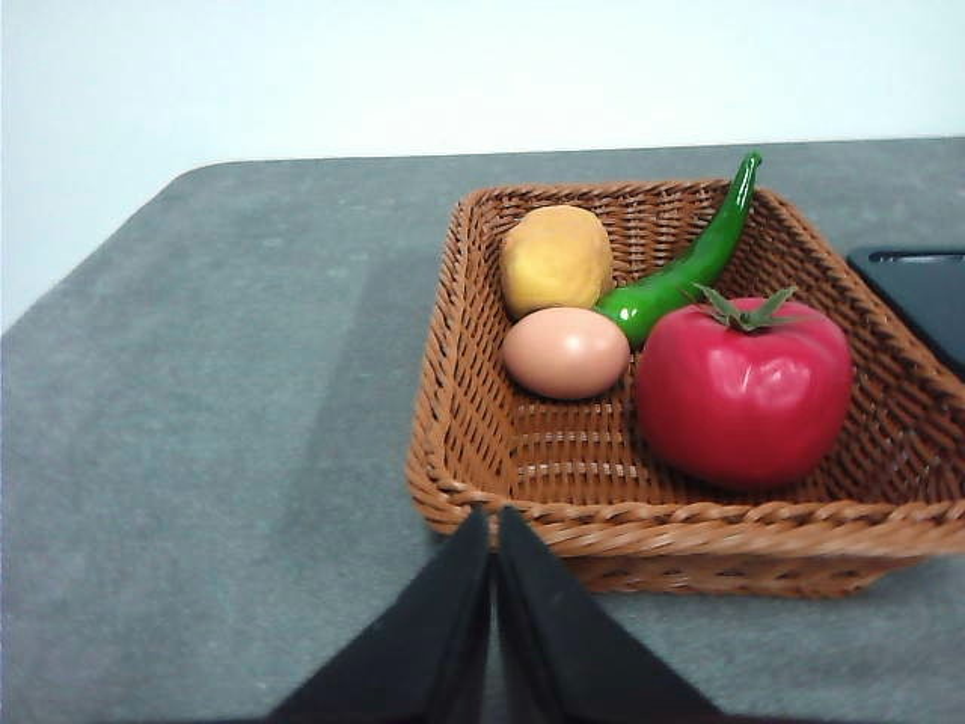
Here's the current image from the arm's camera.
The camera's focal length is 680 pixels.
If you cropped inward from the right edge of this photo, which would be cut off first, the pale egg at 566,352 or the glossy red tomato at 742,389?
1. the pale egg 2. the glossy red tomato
2.
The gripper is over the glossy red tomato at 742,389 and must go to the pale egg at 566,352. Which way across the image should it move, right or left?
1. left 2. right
1.
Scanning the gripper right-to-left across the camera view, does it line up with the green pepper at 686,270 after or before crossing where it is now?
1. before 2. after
1.
